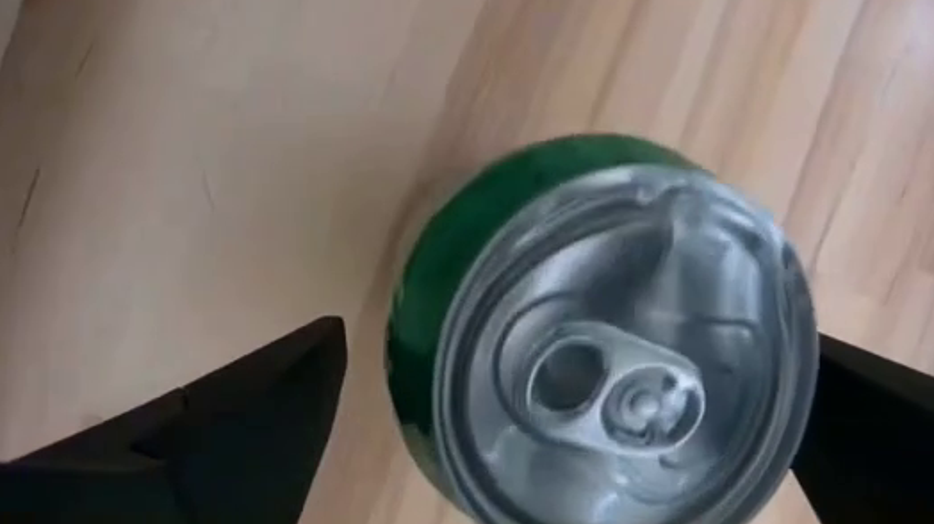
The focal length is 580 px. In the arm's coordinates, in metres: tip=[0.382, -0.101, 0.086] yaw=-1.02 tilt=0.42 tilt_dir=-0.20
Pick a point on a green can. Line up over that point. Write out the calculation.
Green can: pixel (603, 346)
Where the gripper would land: (554, 334)
Error right in the picture ≈ -0.008 m (as if seen from straight overhead; perspective puts the point's pixel right of the landing spot)
Error up in the picture ≈ 0.006 m (as if seen from straight overhead; perspective puts the point's pixel below the landing spot)
Picture right, in the arm's axes = (cos(yaw), sin(yaw)) = (cos(-1.02), sin(-1.02)) = (0.523, -0.852)
Picture up, in the arm's axes = (-sin(yaw), cos(yaw)) = (0.852, 0.523)
Move = error right · picture right + error up · picture up = -0.008 · (0.523, -0.852) + 0.006 · (0.852, 0.523) = (0.001, 0.010) m
Goal = tip + move = (0.382, -0.101) + (0.001, 0.010) = (0.383, -0.091) m
Distance to move = √(0.001² + 0.010²) = 0.010 m
Lined up already (within 0.02 m)? 0.010 < 0.02, so yes
